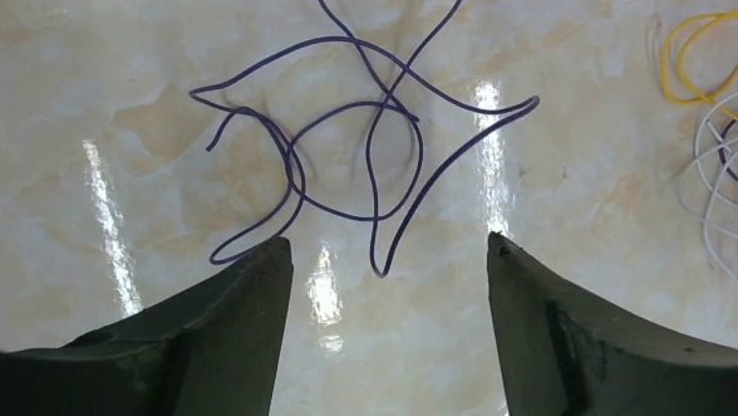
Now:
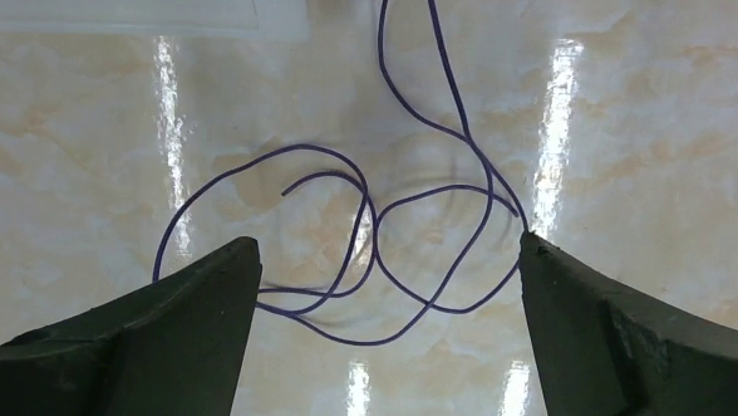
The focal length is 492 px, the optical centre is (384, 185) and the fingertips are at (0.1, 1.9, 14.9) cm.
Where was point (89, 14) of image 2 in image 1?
out of view
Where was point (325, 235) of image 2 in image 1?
[236, 174]
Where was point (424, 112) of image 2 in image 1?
[307, 39]
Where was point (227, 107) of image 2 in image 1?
[120, 60]
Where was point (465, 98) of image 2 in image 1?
[343, 20]
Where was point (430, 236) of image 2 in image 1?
[336, 158]
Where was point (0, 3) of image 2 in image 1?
out of view
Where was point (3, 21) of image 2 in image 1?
out of view
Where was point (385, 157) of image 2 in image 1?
[279, 88]
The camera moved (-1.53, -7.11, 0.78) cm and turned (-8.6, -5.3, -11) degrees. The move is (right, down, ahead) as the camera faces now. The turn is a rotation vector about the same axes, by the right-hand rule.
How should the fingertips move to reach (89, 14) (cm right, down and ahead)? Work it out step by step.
In image 1: out of view, so can't triangulate
Depth by eye ≈ 14.9 cm
Right of the camera = (x − centre x) × depth ÷ focal length = (89 − 384) × 14.9 ÷ 492 = -8.9 cm
Down from the camera = (y − centre y) × depth ÷ focal length = (14 − 185) × 14.9 ÷ 492 = -5.2 cm
Offset = (right, down, depth) − fingertips = (-8.9, -5.2, 14.9) − (0.1, 1.9, 14.9) = (-9.0, -7.1, 0.0) cm
Between the fingers? no
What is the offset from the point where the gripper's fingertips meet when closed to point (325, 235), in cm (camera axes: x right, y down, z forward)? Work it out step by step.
In image 1: (236, 174)
Lens distortion: small
With the camera's turn undone = (236, 174) rotated by (8.6, 5.3, 11) degrees = (294, 77)
Shift in y = 77 − 235 = -158 px
Pixels from centre = 77 − 185 = -108 px
Depth = (focal length × move down − pixels from centre × move ahead) ÷ shift = (492 × (-7.11) − (-108) × 0.78) ÷ (-158) = (-3498.12 − (-84.24)) ÷ (-158) = -3413.88 ÷ (-158) = 21.6 cm
Right of the camera = (x − centre x) × depth ÷ focal length = (325 − 384) × 21.6 ÷ 492 = -2.6 cm
Down from the camera = (y − centre y) × depth ÷ focal length = (235 − 185) × 21.6 ÷ 492 = 2.2 cm
Offset = (right, down, depth) − fingertips = (-2.6, 2.2, 21.6) − (0.1, 1.9, 14.9) = (-2.7, 0.3, 6.7) cm
Between the fingers? no
